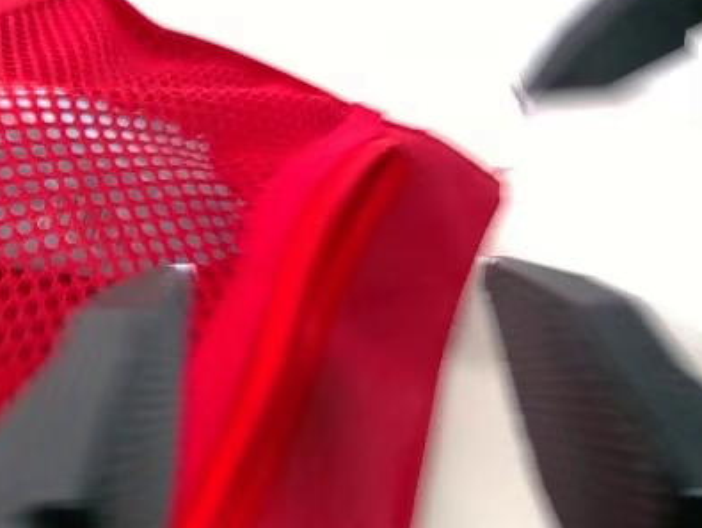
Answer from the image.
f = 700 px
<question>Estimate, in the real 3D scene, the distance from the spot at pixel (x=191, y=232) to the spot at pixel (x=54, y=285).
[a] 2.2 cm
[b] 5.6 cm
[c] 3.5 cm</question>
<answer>c</answer>
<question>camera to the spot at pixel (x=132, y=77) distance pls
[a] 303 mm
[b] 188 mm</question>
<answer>b</answer>
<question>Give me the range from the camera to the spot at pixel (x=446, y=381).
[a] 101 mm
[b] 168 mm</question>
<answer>b</answer>
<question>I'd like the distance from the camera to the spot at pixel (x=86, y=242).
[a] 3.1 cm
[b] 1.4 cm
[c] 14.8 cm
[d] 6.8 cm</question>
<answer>c</answer>
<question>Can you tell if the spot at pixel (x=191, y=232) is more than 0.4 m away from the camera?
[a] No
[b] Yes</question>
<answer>a</answer>
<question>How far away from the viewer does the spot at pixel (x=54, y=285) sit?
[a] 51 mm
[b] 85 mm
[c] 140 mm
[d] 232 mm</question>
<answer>c</answer>
